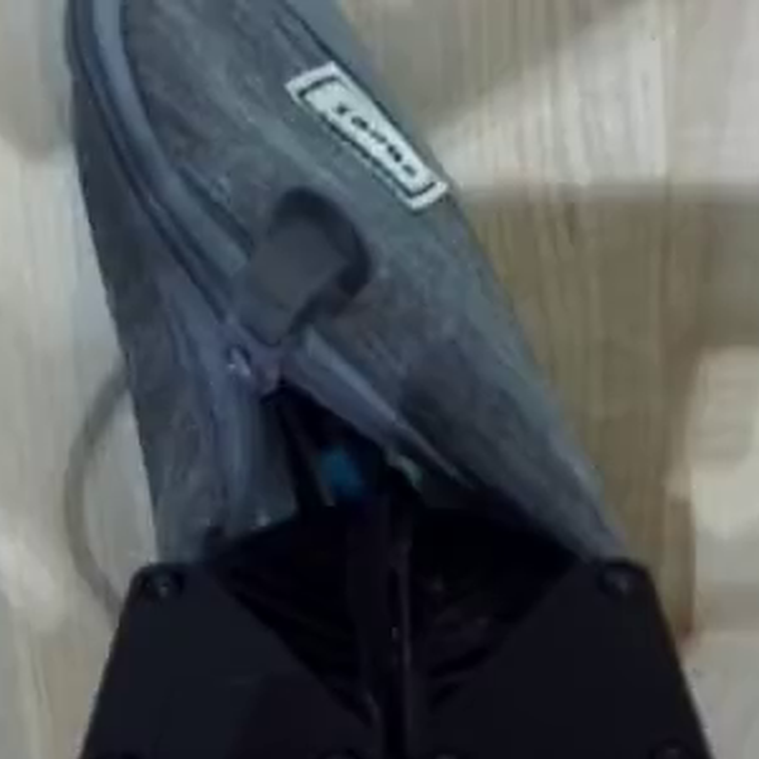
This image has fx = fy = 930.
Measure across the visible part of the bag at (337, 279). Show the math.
Real size ≈ 7.8 cm
Endpoints: (118, 326), (479, 249)
Size in pixels = √((479 − 118)² + (326 − 249)²) = 369 px
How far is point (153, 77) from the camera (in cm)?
17.3
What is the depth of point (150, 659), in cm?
15.2
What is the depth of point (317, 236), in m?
0.171
